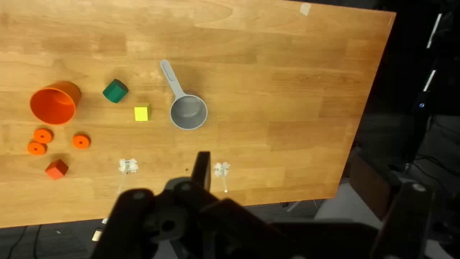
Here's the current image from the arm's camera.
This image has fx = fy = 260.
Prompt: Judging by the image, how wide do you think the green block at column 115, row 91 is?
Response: 4.8 centimetres

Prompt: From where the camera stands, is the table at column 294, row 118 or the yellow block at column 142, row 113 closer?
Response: the yellow block

